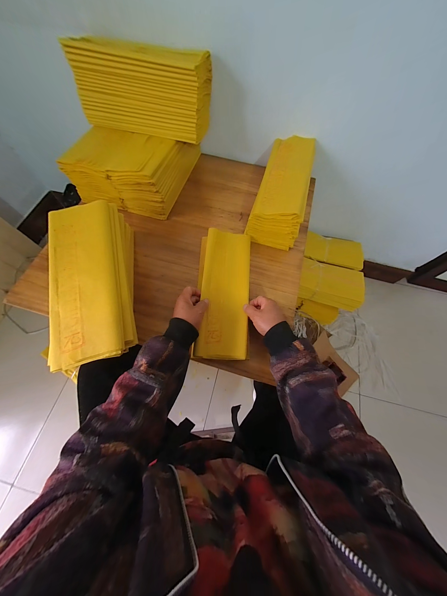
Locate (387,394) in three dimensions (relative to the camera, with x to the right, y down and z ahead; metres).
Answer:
(0.677, 0.399, 0.834)

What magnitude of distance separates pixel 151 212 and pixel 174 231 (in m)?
0.081

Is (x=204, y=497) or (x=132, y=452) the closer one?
(x=204, y=497)

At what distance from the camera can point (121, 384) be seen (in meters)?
0.311

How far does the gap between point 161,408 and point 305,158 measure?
658 mm

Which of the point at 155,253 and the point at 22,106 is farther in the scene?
the point at 22,106

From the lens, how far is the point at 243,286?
0.468m

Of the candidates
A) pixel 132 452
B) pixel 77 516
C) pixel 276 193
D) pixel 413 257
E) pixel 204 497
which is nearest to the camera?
pixel 77 516

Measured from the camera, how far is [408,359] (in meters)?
1.088

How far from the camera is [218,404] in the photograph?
81.1 cm

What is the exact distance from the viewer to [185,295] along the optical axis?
0.407 m

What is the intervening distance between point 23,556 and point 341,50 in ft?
4.190

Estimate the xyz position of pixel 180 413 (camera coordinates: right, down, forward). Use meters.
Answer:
(-0.169, 0.450, 0.782)

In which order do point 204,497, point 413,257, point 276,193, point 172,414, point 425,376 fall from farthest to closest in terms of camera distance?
point 425,376 → point 413,257 → point 172,414 → point 276,193 → point 204,497

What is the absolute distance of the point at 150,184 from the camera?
483mm

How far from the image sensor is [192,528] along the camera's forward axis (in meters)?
0.180

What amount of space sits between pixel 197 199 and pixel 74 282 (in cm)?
41.8

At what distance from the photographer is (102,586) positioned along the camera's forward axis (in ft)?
0.442

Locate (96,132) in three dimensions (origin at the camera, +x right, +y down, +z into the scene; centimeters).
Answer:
(-34.9, -45.6, 55.4)

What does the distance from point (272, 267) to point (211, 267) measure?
0.167 meters

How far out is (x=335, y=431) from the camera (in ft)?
0.912

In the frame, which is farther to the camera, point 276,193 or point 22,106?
point 22,106

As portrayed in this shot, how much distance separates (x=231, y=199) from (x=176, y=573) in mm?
690
